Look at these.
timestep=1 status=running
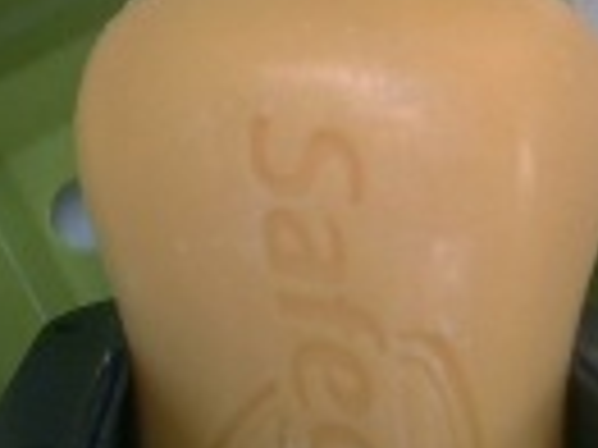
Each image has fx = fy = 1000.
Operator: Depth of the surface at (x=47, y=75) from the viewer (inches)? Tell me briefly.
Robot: About 5.3 inches from the camera.
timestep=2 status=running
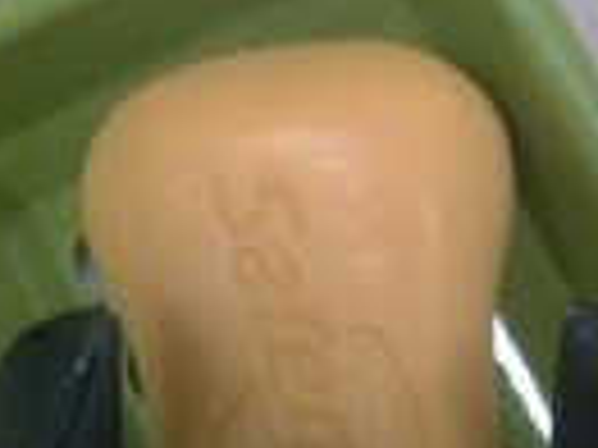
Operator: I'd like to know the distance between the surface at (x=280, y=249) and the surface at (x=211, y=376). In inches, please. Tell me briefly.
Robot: About 0.5 inches, straight-line.
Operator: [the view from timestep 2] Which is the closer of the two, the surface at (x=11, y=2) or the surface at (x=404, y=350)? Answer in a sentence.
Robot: The nearer one is the surface at (x=404, y=350).
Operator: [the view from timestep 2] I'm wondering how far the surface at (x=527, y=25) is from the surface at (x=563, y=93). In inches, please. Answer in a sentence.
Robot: I get 0.4 inches.
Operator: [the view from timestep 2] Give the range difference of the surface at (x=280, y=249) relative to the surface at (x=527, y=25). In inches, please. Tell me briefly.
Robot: Looks like -1.7 inches.
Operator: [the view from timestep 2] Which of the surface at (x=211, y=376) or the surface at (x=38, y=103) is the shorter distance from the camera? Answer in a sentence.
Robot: The surface at (x=211, y=376) is closer.
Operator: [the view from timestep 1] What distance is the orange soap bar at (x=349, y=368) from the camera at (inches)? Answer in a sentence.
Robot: The depth is 2.9 inches.
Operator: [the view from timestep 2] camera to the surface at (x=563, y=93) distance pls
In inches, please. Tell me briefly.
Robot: Roughly 4.7 inches from the viewpoint.
